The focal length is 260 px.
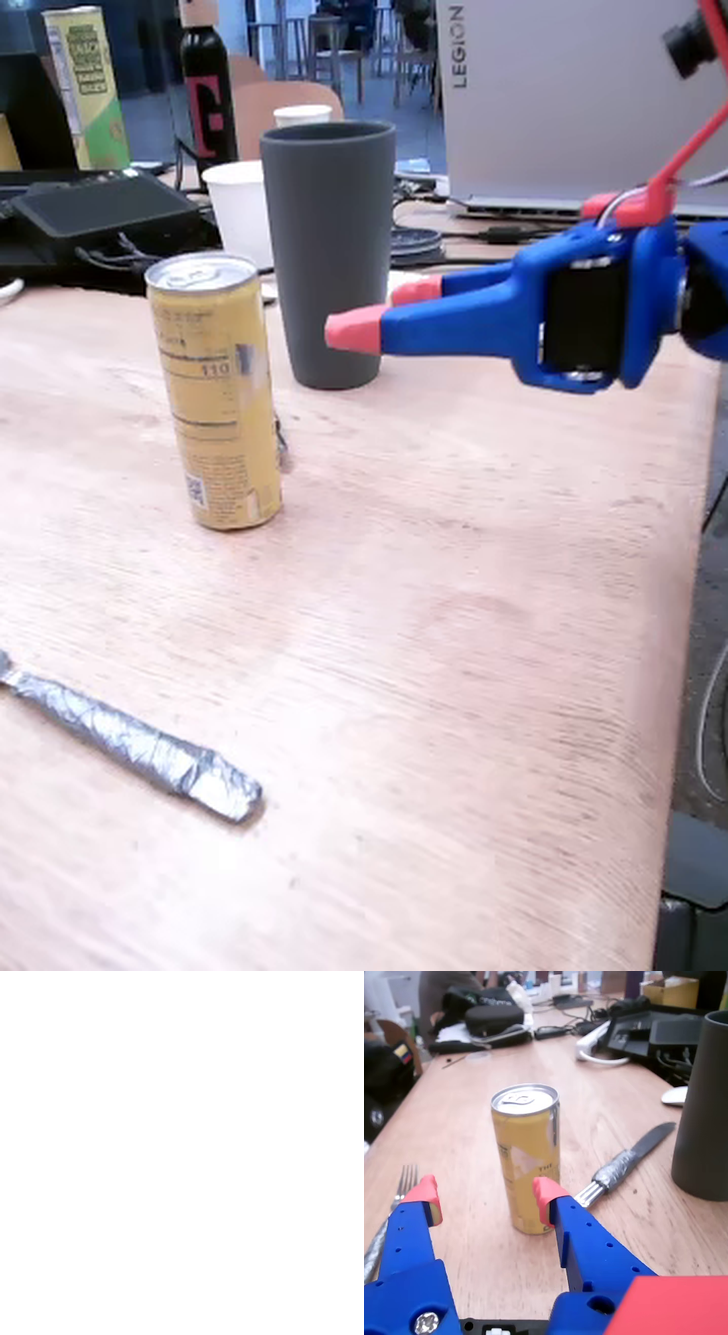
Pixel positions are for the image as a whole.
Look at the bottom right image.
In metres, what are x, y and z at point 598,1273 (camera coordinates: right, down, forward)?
(0.015, 0.036, 0.080)

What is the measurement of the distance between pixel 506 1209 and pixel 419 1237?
17.0 centimetres

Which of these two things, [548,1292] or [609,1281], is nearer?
[609,1281]

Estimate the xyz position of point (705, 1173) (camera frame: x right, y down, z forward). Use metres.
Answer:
(0.130, 0.018, 0.239)

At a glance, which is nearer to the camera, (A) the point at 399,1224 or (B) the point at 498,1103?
(A) the point at 399,1224

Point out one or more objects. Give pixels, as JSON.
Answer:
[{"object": "foil-wrapped knife", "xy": [630, 1157]}]

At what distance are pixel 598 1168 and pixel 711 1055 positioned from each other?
0.14m

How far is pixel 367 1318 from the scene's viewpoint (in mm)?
55

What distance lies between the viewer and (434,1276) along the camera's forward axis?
6.9cm

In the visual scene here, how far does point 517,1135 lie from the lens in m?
0.17

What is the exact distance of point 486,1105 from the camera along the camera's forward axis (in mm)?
462

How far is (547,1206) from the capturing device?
0.12 meters

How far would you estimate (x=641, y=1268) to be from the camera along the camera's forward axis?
8.3 centimetres

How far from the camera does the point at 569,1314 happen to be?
0.06m

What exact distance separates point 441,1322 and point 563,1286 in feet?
0.49

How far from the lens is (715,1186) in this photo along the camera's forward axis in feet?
0.79

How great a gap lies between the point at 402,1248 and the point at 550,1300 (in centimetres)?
13.5

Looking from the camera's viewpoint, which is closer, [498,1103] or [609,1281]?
[609,1281]
